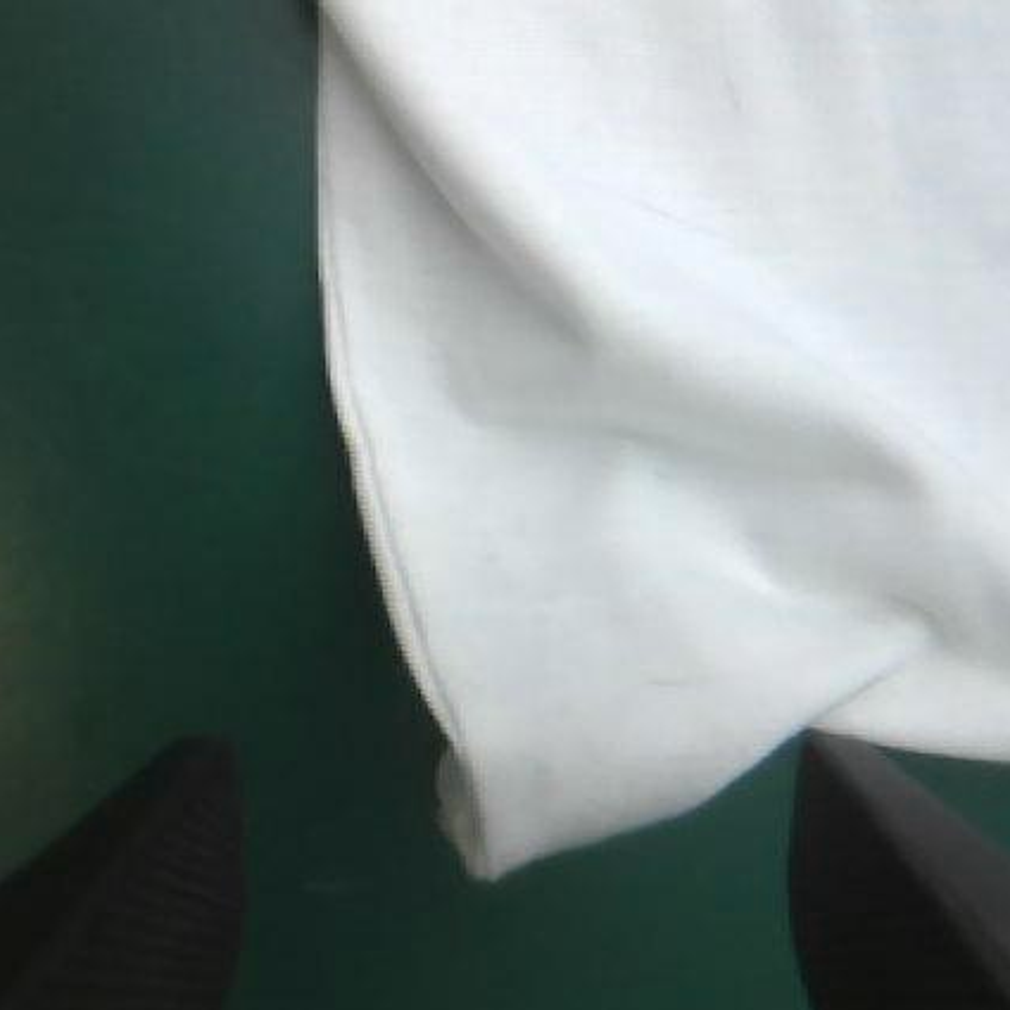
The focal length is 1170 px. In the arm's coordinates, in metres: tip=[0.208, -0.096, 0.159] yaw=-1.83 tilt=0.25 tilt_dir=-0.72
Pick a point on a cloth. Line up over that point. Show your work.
Cloth: pixel (806, 357)
Spot straight below the gripper: (470, 631)
Gap right in the image ≈ 0.058 m
Gap up in the image ≈ 0.044 m
Image right, in the arm's axes = (cos(yaw), sin(yaw)) = (cos(-1.83), sin(-1.83)) = (-0.256, -0.967)
Image up, in the arm's axes = (-sin(yaw), cos(yaw)) = (0.967, -0.256)
Move = gap right × image right + gap up × image up = 0.058 × (-0.256, -0.967) + 0.044 × (0.967, -0.256) = (0.028, -0.067) m
New position = tip + move = (0.208, -0.096) + (0.028, -0.067) = (0.236, -0.163) m
Length of the move = √(0.028² + (-0.067)²) = 0.073 m
Lined up already (within 0.02 m)? 0.073 ≥ 0.02, so no
